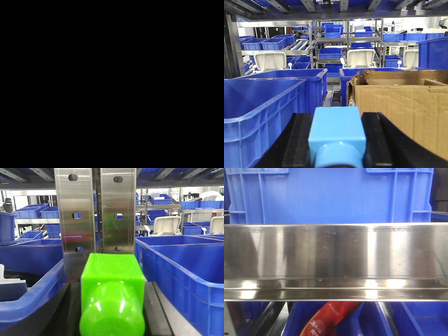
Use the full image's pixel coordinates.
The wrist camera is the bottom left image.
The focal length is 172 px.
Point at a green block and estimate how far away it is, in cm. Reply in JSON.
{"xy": [112, 273], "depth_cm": 8.8}
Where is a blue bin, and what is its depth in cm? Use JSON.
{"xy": [182, 273], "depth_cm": 30.7}
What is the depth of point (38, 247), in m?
0.636
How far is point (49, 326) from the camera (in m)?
0.072
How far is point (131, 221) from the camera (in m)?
0.229
